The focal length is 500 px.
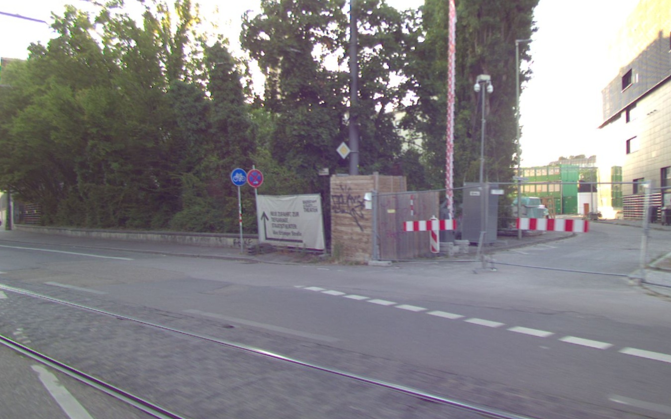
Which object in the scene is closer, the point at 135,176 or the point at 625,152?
the point at 135,176

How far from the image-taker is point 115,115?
24576 millimetres

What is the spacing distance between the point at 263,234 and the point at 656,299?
12.8 m

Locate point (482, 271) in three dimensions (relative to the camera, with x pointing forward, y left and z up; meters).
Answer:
(11.77, -3.57, -1.47)

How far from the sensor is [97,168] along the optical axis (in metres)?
30.0

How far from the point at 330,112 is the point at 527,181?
9.76 m

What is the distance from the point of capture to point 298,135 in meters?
16.2

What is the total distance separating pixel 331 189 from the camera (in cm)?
1748

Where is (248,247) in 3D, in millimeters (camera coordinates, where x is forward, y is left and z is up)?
(19743, 3335, -1453)

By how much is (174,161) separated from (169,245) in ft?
18.6

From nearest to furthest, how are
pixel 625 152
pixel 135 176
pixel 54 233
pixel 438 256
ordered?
pixel 438 256 → pixel 135 176 → pixel 54 233 → pixel 625 152

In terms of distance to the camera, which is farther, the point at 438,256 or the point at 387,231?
the point at 438,256

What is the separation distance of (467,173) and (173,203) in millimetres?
15132

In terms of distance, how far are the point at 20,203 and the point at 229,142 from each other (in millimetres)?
35416

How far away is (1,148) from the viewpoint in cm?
3574

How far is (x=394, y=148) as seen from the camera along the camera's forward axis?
18.5m

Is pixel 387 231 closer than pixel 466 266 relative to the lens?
No

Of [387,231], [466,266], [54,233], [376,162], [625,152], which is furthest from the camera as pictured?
[625,152]

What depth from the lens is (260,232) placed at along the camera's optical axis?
17840mm

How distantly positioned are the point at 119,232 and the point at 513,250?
22.1 metres

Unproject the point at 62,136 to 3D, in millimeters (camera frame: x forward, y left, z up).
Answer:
(26278, 13561, 3577)

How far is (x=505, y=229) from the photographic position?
23.5m

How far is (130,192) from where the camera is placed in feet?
99.0
